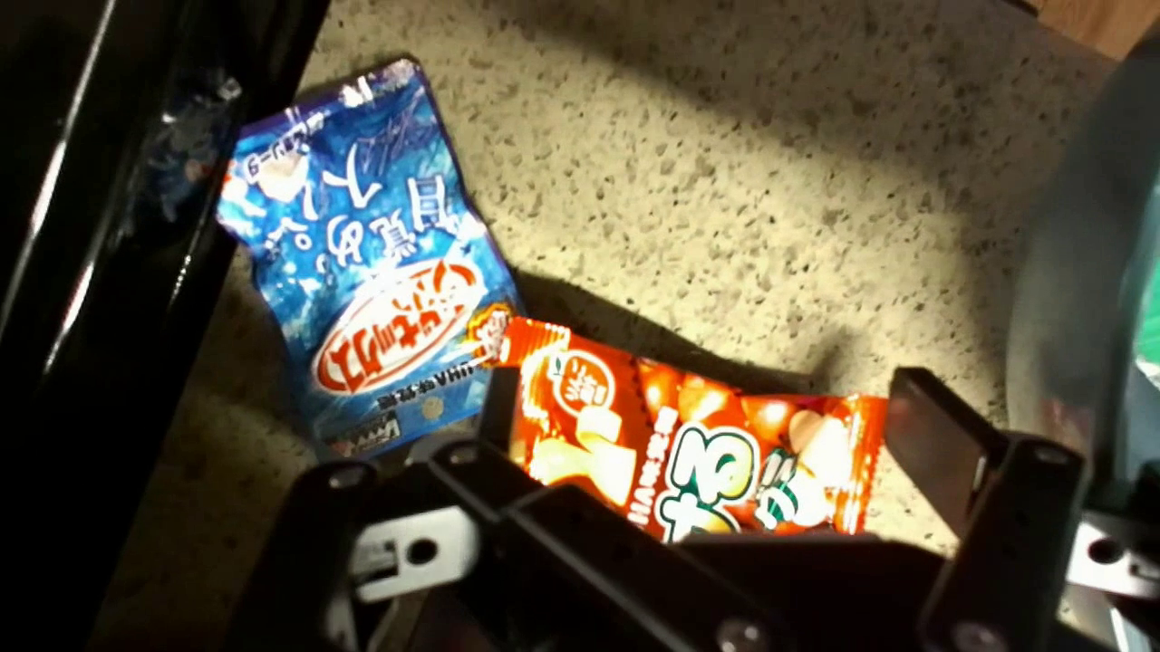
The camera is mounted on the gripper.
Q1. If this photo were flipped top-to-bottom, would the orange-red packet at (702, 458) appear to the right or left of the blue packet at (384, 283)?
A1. right

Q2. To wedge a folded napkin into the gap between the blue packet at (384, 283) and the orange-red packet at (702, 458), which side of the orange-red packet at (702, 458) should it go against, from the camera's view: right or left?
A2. left

